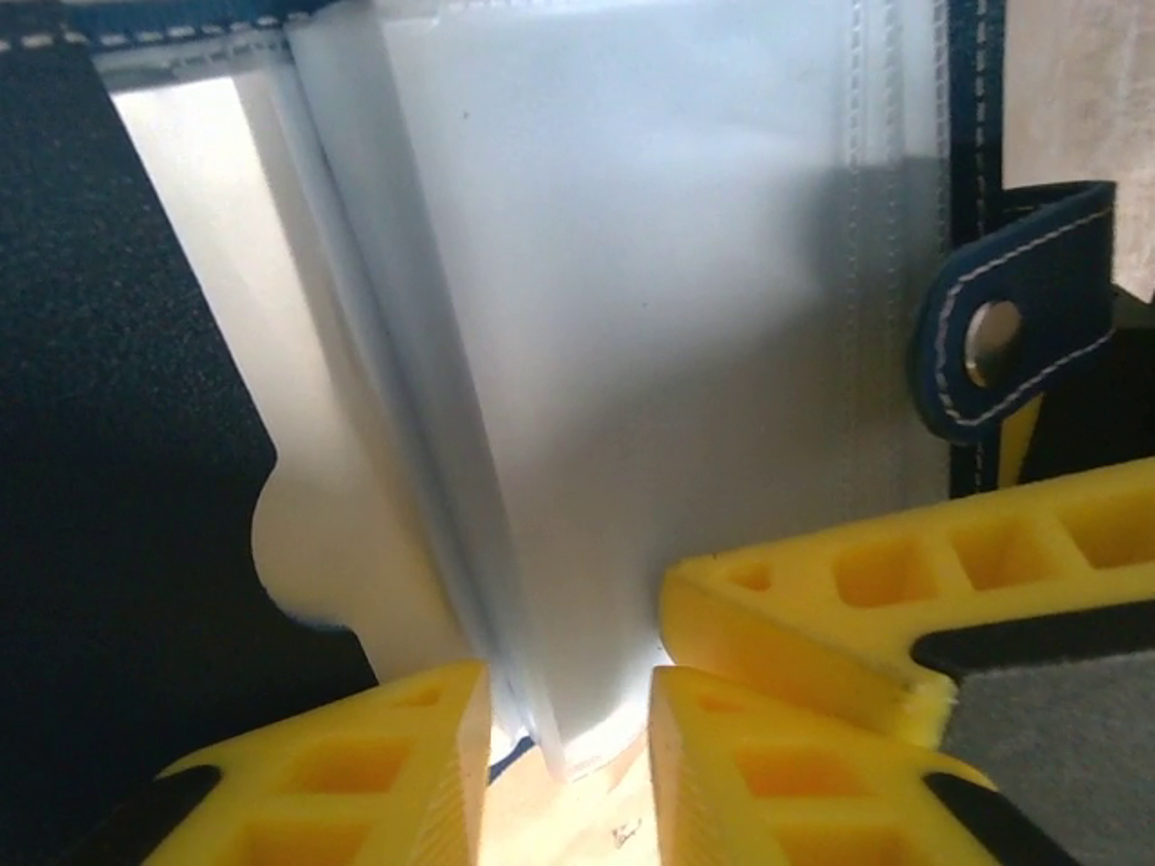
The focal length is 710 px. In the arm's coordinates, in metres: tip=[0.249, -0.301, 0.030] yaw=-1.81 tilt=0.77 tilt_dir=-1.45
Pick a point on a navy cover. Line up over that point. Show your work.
Navy cover: pixel (127, 451)
Where the gripper would land: (552, 686)
Offset right in the image ~ -0.046 m
Offset up in the image ~ 0.039 m
Image right, in the arm's axes = (cos(yaw), sin(yaw)) = (cos(-1.81), sin(-1.81)) = (-0.237, -0.972)
Image up, in the arm's axes = (-sin(yaw), cos(yaw)) = (0.972, -0.237)
Move = offset right * image right + offset up * image up = -0.046 * (-0.237, -0.972) + 0.039 * (0.972, -0.237) = (0.049, 0.035) m
Target = tip + move = (0.249, -0.301) + (0.049, 0.035) = (0.298, -0.266) m
Length of the move = sqrt(0.049**2 + 0.035**2) = 0.060 m
Lined up before the move (within 0.02 m)? 0.060 >= 0.02, so no
